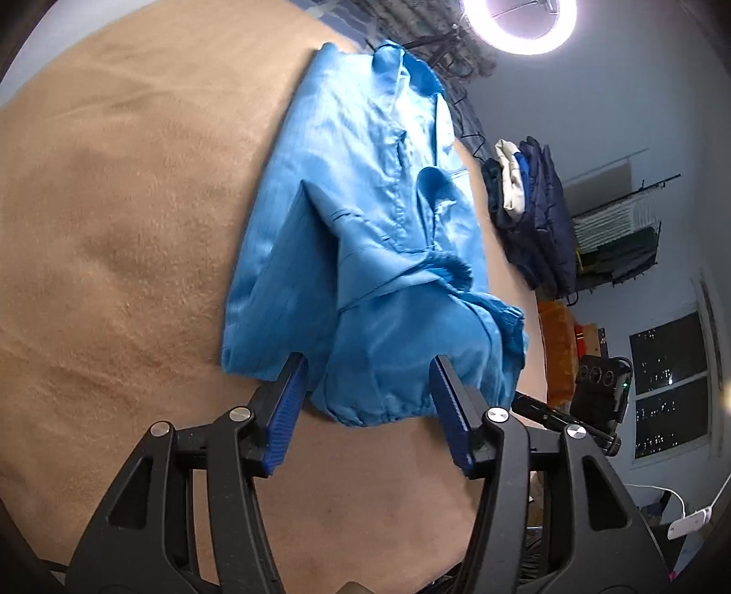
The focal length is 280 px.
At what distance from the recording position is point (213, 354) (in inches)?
4.93

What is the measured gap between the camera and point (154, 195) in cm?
11.5

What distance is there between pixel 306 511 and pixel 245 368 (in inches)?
3.92

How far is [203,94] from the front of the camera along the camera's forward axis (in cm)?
14.2

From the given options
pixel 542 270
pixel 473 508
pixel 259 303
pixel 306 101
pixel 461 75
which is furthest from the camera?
pixel 461 75

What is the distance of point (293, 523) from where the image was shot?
0.409 ft

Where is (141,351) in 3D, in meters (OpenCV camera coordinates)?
(-0.104, 0.026, 0.098)

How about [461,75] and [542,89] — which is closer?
[461,75]

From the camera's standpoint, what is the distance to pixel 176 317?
0.116m

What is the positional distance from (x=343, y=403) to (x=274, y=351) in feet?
0.149

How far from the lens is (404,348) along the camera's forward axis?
13.9 centimetres

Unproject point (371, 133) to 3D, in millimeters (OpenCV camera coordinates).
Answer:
(6, -167, 256)

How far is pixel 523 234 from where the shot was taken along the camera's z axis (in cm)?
48.8

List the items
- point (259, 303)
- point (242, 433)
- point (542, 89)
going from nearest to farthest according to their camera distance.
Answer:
point (242, 433)
point (259, 303)
point (542, 89)

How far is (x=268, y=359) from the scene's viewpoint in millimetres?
133

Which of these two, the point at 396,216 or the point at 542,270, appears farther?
the point at 542,270

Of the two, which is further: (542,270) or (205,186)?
(542,270)

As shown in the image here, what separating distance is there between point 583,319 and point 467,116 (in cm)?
283.8

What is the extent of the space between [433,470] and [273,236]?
0.240m

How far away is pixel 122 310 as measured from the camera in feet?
0.313

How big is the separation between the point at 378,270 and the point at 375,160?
0.176m

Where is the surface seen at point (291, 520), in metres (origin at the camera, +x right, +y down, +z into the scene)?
(-0.044, 0.134, 0.125)

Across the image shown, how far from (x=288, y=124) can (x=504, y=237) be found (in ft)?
1.658
